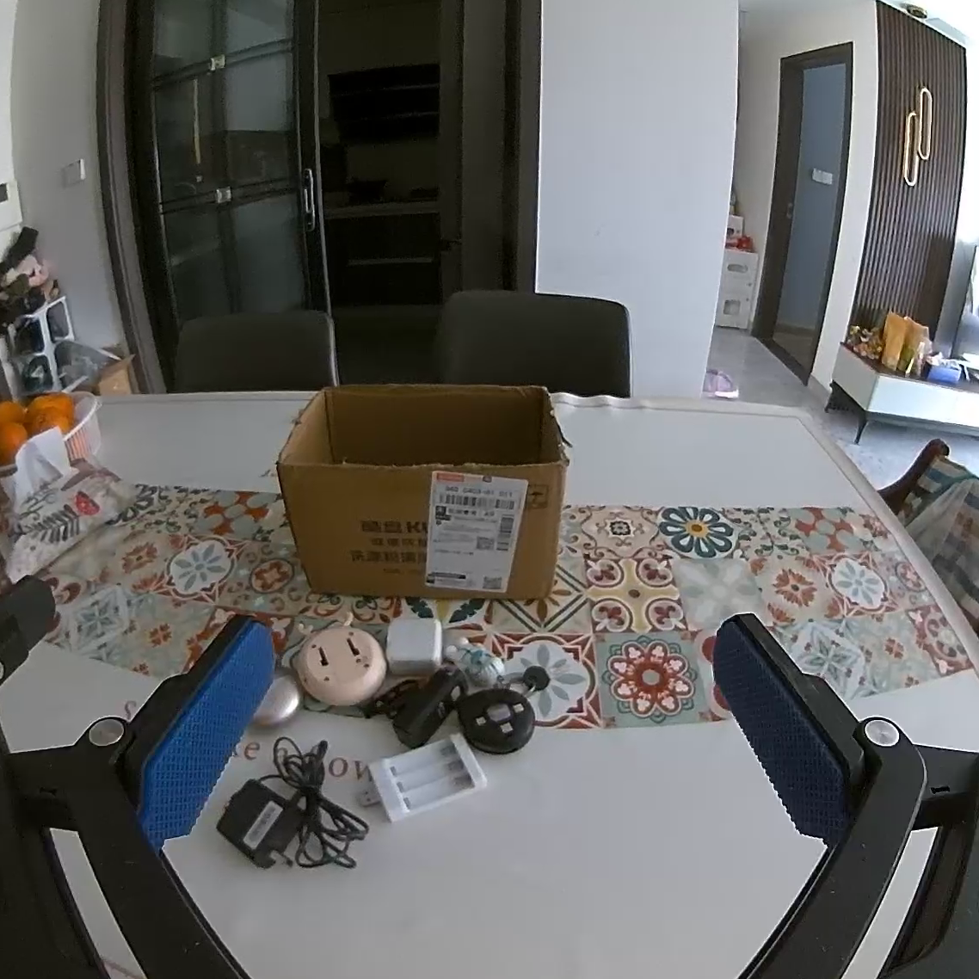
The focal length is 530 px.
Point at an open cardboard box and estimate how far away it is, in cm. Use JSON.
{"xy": [423, 490], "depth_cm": 41.2}
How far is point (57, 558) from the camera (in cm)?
50.2
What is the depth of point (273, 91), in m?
1.33
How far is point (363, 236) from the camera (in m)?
3.32
